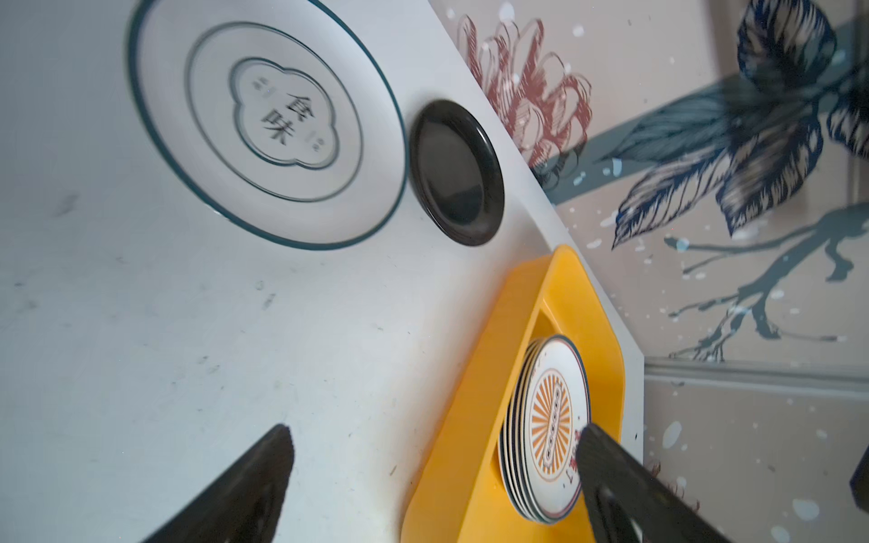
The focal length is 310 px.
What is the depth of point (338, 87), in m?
0.257
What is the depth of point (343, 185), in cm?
24.8
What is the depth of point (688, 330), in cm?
67.3
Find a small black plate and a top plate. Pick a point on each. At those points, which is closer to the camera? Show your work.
Small black plate: at (456, 179), depth ≈ 34.2 cm
Top plate: at (267, 104), depth ≈ 21.4 cm
Compare the depths: 21.4 < 34.2
Answer: top plate
